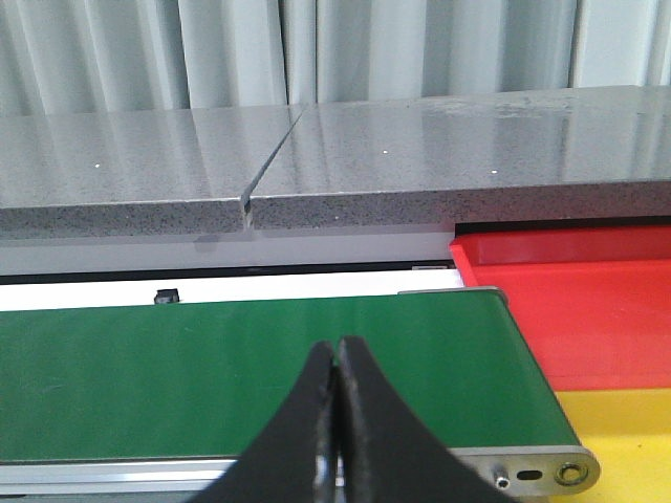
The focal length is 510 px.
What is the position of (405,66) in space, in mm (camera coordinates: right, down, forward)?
(149, -354, 1064)

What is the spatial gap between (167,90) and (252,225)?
27.68 inches

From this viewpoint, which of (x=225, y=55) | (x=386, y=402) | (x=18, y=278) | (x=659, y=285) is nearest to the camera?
(x=386, y=402)

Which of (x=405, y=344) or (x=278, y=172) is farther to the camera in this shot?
(x=278, y=172)

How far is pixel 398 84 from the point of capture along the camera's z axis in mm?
1080

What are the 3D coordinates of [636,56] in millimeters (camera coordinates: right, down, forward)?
(603, -363, 1032)

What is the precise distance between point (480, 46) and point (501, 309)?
83.4 cm

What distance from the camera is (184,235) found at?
561 millimetres

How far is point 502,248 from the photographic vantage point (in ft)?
1.815

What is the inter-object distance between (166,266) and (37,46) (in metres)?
0.805

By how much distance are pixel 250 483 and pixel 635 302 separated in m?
0.504

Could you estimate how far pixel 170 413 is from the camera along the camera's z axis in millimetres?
287

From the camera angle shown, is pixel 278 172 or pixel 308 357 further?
pixel 278 172

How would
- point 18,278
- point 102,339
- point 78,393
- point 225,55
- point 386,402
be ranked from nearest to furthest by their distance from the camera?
point 386,402
point 78,393
point 102,339
point 18,278
point 225,55

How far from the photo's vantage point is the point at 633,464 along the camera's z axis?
12.36 inches

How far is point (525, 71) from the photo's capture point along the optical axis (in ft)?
3.579

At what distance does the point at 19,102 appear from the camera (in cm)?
119.9

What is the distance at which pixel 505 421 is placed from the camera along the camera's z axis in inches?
10.47

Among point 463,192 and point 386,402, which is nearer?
point 386,402

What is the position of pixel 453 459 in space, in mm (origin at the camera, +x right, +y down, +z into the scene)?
(16, 30, 70)

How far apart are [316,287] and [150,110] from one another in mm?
766

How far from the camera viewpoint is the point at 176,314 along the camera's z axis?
0.380 m

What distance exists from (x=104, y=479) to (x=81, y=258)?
38.2cm
